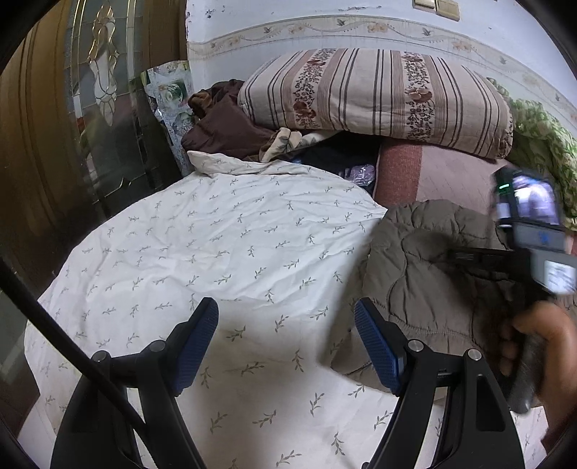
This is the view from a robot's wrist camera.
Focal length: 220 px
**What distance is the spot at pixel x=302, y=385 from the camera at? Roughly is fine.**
Seen from the camera, the spot at pixel x=302, y=385 lies at a depth of 196 mm.

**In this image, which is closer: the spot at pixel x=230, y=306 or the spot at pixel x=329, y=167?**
Comparing the spot at pixel x=230, y=306 with the spot at pixel x=329, y=167, the nearer to the camera is the spot at pixel x=230, y=306.

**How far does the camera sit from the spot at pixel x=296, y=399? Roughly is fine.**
The camera depth at the spot at pixel x=296, y=399 is 184 mm.

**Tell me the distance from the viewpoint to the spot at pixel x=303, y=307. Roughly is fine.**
From where the picture was taken, the spot at pixel x=303, y=307 is about 275 mm away.

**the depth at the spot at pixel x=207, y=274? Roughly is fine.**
The spot at pixel x=207, y=274 sits 321 mm from the camera.

